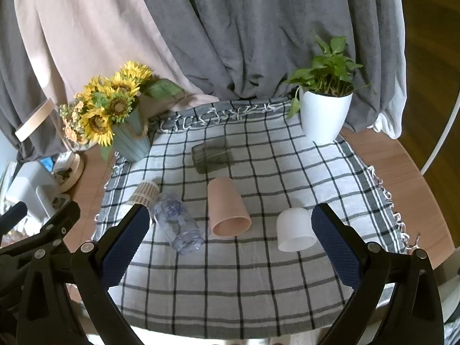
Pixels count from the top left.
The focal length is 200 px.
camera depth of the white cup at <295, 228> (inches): 12
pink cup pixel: <227, 207>
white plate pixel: Not in frame
